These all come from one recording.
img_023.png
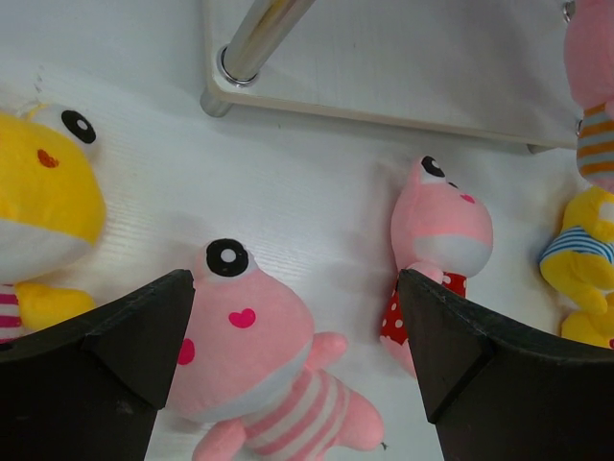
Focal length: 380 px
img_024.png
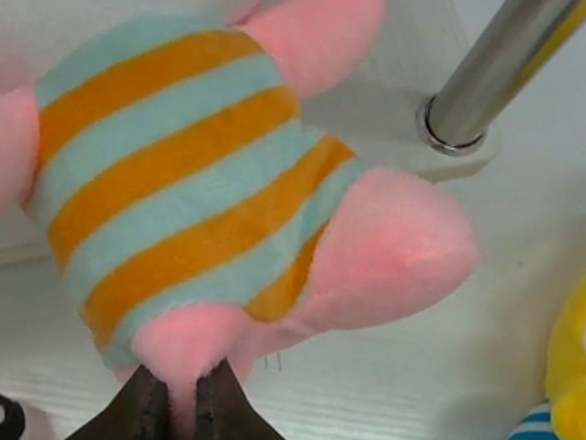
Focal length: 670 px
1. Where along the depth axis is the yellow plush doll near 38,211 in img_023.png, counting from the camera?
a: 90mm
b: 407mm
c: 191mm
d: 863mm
c: 191mm
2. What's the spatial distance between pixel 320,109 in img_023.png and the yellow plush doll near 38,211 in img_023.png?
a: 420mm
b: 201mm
b: 201mm
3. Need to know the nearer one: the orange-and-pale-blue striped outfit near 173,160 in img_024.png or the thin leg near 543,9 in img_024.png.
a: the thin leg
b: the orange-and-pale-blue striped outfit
b: the orange-and-pale-blue striped outfit
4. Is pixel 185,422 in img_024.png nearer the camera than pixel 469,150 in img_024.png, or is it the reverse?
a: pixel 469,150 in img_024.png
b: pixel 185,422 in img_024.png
b: pixel 185,422 in img_024.png
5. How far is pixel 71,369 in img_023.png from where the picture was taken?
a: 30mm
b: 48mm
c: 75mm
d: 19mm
c: 75mm
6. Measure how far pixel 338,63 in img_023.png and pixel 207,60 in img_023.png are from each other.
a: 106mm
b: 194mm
a: 106mm
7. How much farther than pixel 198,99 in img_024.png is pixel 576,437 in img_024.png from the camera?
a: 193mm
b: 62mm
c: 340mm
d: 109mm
d: 109mm
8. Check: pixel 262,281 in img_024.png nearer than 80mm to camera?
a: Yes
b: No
b: No
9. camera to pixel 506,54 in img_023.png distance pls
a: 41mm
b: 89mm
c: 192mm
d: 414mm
d: 414mm
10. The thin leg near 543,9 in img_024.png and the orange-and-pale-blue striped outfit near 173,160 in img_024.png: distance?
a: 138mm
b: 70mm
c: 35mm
a: 138mm
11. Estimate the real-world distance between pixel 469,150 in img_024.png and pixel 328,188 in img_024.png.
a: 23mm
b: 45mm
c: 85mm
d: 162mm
d: 162mm
